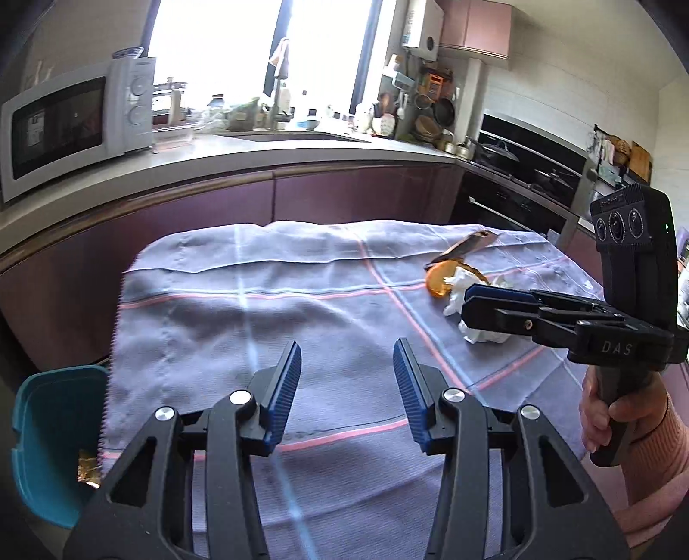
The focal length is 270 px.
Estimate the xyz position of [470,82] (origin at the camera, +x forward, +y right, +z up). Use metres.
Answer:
(1.541, 0.997, 1.585)

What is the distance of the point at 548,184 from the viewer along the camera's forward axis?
1.252 m

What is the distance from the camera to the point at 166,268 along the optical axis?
0.236m

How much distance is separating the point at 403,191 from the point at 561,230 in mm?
1087

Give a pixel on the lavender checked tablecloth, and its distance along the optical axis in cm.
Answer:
(267, 310), 23.0 cm

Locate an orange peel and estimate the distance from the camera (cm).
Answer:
(439, 280), 30.6 cm

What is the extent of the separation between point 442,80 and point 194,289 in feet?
7.646

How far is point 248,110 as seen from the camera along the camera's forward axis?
0.837 meters

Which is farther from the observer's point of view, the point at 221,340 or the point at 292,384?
the point at 221,340

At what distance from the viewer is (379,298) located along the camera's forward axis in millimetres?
289

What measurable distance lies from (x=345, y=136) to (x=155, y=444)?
1.335 metres

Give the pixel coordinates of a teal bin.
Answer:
(52,440)

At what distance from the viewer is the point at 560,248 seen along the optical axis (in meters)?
1.247

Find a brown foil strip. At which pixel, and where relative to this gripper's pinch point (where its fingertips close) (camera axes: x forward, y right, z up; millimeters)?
(470,244), offset (181, 157, 78)

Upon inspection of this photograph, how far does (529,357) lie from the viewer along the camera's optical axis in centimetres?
24.3

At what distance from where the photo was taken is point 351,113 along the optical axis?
158.4 centimetres

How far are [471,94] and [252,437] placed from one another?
93.65 inches

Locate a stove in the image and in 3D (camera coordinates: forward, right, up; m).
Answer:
(517, 164), at (1.437, 1.180, 0.787)

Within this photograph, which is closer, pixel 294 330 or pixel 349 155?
pixel 294 330

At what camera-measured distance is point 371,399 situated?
18.4cm

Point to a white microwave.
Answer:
[73, 125]

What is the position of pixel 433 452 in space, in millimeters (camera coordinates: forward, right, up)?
(65, 26, -54)

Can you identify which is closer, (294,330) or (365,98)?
(294,330)
